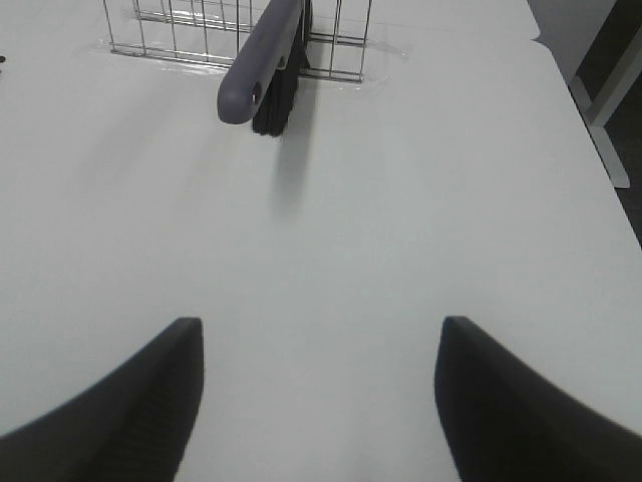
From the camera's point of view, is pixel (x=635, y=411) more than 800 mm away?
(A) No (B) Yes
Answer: (A)
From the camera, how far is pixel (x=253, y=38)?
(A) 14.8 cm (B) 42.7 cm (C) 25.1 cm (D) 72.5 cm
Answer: (B)
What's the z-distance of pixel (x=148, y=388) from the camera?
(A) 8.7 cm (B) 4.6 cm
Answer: (A)
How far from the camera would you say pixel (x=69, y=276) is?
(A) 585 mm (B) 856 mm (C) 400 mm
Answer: (C)
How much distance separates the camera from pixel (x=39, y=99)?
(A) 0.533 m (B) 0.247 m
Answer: (A)
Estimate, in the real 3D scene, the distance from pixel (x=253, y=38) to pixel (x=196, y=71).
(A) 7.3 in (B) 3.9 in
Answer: (A)
